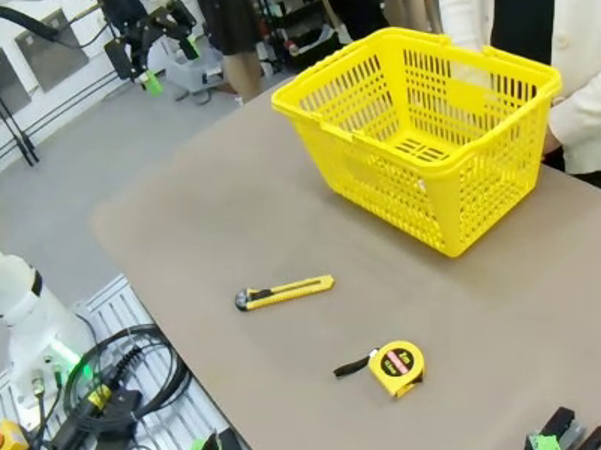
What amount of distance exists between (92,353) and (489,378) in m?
0.741

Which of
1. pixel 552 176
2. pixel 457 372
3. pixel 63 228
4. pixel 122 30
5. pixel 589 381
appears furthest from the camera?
pixel 63 228

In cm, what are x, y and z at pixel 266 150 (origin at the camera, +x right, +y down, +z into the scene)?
(-6.9, -14.6, 106.1)

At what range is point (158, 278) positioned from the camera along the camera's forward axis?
2.888ft

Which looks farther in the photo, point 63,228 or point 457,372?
point 63,228

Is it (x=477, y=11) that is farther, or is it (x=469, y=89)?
(x=477, y=11)

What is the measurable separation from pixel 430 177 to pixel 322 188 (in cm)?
35.4

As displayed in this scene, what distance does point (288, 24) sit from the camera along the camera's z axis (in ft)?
10.635

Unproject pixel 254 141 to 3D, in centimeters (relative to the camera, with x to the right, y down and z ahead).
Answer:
(-9.6, -17.0, 109.9)

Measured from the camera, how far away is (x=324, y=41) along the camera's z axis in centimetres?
331.6

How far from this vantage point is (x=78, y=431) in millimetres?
844

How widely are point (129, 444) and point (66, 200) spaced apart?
2.687m

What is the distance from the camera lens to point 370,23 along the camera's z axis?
7.767 feet

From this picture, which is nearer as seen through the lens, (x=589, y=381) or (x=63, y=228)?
(x=589, y=381)

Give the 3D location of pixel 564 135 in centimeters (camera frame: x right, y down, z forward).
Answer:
(37.3, -13.5, 70.9)

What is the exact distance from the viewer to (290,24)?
10.638 ft

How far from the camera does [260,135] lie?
1113mm

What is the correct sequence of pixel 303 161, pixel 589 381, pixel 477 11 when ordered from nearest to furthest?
pixel 589 381, pixel 477 11, pixel 303 161

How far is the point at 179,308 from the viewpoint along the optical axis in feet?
2.655

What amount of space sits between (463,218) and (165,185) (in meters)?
0.653

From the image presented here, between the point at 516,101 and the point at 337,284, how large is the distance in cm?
35.8

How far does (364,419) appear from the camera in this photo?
576 millimetres

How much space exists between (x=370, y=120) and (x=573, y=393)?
55.5cm
